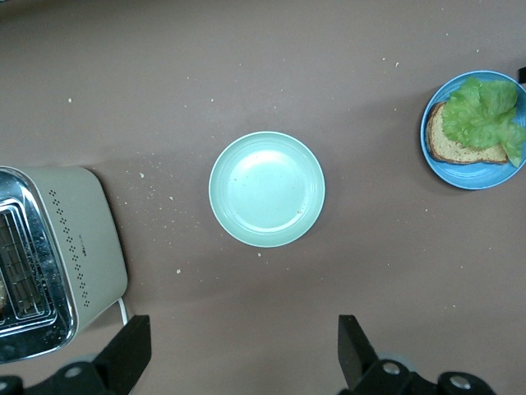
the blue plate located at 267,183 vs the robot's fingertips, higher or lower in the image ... higher
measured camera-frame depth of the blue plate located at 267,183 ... 555 millimeters
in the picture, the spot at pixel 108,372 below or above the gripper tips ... below
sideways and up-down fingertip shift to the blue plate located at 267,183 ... right 13 millimeters; up 59 millimeters
